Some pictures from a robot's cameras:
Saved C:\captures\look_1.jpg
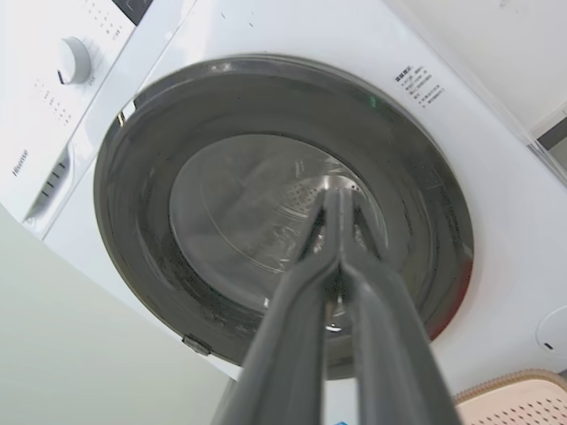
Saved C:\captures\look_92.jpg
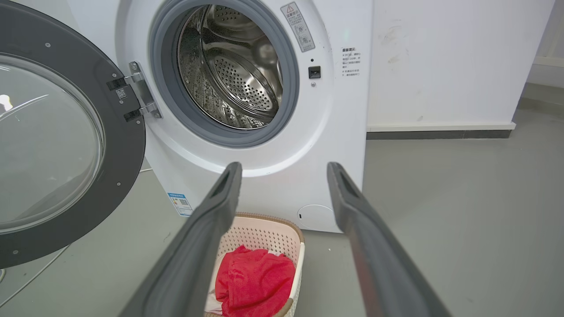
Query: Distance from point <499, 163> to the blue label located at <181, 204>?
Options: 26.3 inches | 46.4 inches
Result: 46.4 inches
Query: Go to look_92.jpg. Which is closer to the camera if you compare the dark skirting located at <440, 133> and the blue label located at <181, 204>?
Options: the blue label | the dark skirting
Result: the blue label
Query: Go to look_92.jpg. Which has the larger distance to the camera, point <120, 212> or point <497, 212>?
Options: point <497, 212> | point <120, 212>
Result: point <120, 212>
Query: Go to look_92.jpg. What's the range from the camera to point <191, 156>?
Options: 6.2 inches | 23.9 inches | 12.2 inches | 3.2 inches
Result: 23.9 inches
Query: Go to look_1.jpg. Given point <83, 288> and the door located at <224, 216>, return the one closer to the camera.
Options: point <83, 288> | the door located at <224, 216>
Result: the door located at <224, 216>
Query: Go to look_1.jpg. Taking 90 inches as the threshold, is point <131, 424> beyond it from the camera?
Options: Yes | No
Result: No
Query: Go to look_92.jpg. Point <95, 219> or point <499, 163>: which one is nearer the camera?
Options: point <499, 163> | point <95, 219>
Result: point <95, 219>
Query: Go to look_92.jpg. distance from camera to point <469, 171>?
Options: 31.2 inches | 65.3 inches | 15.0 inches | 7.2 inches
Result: 31.2 inches
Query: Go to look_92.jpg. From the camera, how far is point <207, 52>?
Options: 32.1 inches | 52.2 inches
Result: 32.1 inches
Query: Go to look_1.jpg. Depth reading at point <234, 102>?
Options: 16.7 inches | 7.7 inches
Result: 16.7 inches
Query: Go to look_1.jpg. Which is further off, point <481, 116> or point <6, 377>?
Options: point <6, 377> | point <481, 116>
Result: point <6, 377>
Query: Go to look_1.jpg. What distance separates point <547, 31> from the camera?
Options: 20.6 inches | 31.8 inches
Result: 31.8 inches
